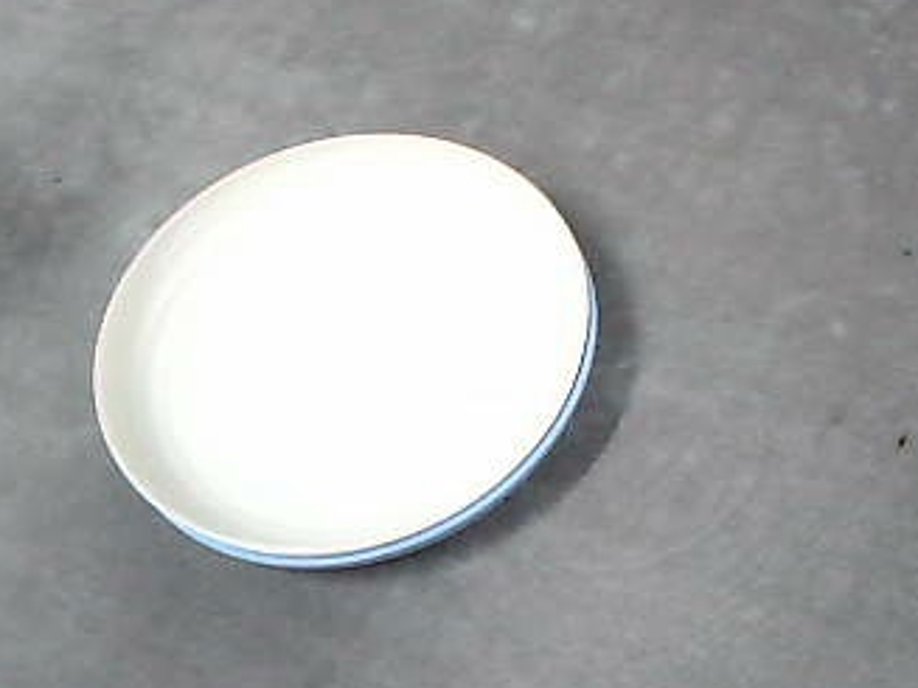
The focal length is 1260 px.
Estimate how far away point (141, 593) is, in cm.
50.1
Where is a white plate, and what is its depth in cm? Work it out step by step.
Position in the image: (349, 341)
Endpoints: (117, 464), (572, 237)
Size in pixels = √((572 - 117)² + (464 - 237)²) = 508 px
True size ≈ 20.0 cm
Distance from the camera = focal length × true size / size in pixels = 1260 × 20.0 / 508 = 49.6 cm
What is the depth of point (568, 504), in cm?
47.2
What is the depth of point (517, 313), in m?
0.504
